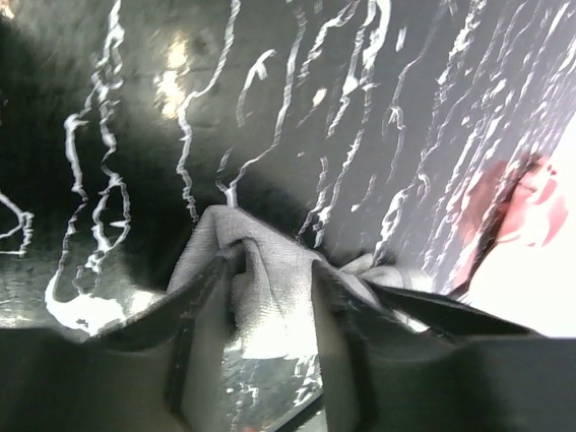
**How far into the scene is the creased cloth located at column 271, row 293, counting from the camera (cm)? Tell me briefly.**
About 16.2 cm from the camera.

